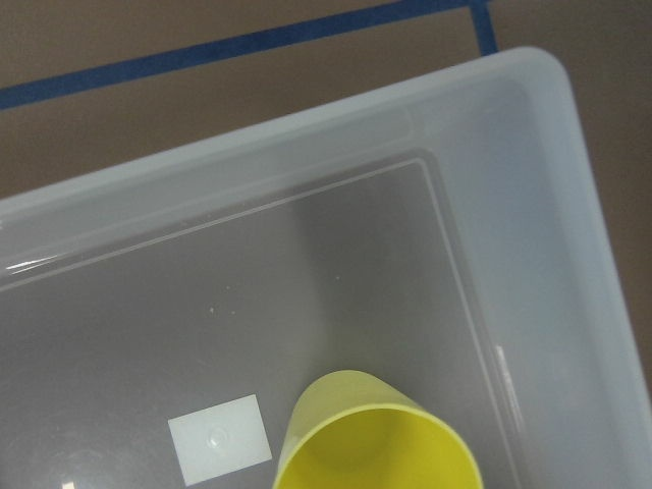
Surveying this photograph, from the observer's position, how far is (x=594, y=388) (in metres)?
0.192

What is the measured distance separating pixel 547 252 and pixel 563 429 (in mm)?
98

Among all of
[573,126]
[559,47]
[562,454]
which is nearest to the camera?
[573,126]

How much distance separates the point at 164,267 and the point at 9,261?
0.238ft

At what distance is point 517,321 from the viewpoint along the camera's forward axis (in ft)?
0.764

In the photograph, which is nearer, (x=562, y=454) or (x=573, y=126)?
(x=573, y=126)

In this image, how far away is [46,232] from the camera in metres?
0.229

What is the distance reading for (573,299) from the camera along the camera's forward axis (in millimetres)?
182

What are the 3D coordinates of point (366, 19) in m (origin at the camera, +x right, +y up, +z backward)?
(0.021, 0.118, -0.247)

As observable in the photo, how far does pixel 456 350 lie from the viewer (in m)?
0.255

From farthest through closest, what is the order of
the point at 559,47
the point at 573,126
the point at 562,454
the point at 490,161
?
the point at 559,47, the point at 562,454, the point at 490,161, the point at 573,126

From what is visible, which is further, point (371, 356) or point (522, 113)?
point (371, 356)

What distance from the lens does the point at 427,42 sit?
25.1 centimetres

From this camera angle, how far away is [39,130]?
23.0 cm

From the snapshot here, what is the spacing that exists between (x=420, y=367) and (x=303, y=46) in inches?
7.03

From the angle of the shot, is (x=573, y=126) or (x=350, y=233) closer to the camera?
(x=573, y=126)

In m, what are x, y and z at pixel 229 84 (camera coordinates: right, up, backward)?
(-0.049, 0.083, -0.240)

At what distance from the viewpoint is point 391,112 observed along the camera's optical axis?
0.534ft

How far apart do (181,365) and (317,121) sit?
0.505ft

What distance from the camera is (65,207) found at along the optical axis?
14.8 cm

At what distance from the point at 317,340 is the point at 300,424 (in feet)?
0.199

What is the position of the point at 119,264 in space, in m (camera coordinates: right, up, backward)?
(-0.102, -0.008, -0.235)

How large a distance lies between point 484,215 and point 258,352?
13.3 centimetres
